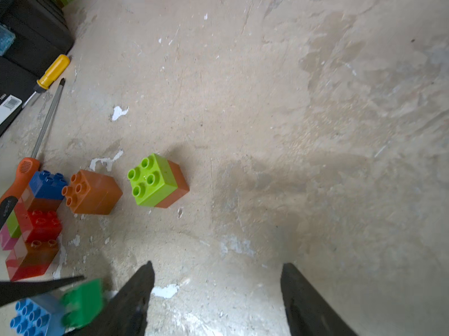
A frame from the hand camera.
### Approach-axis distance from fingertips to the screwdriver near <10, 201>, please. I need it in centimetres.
approximately 15.9 cm

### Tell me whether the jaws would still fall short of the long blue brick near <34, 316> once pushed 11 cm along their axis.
no

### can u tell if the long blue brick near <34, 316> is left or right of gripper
left

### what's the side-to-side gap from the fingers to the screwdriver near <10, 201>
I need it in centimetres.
left by 29.9 cm

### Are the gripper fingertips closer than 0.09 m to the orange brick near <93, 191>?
no

